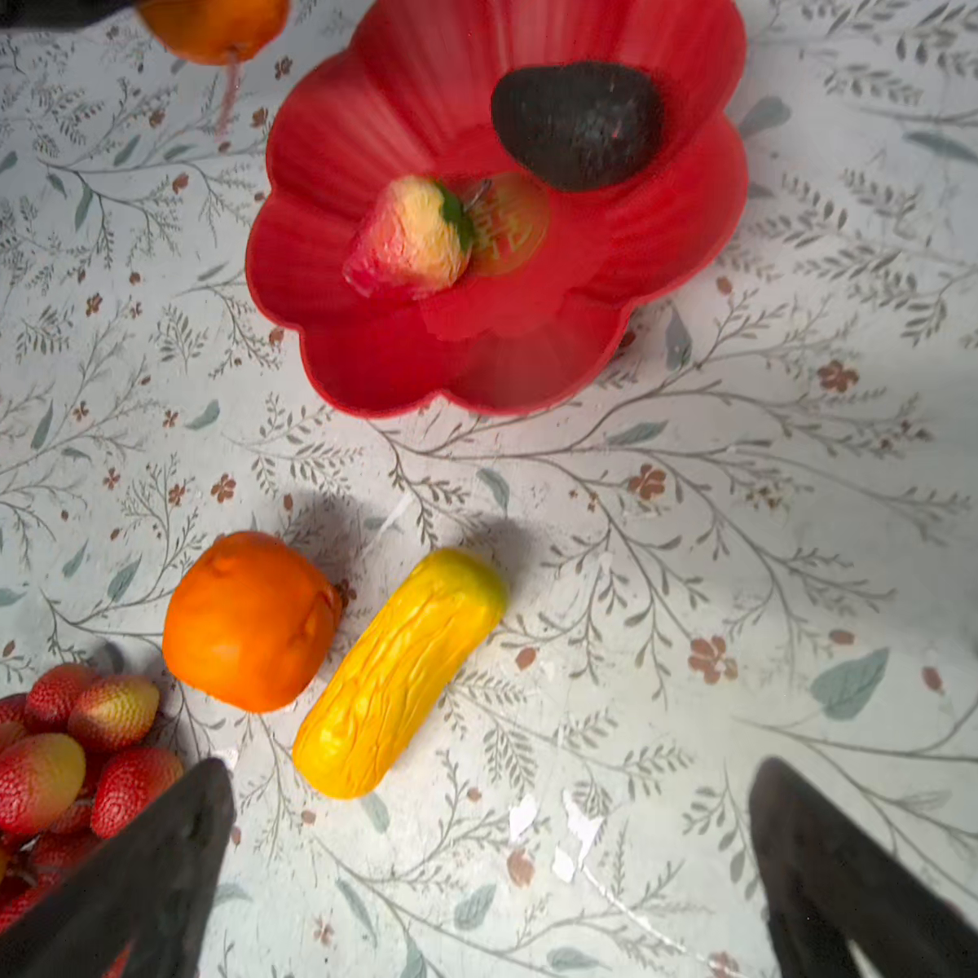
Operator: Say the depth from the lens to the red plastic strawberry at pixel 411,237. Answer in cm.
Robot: approximately 26.4 centimeters
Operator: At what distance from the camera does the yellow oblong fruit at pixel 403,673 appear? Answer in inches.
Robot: approximately 9.0 inches
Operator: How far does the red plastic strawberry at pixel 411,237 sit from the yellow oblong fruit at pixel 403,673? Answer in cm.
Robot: approximately 18.8 centimeters
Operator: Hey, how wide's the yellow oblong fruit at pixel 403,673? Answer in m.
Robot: approximately 0.043 meters
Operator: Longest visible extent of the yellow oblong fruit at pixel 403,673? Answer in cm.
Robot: approximately 11.3 centimeters
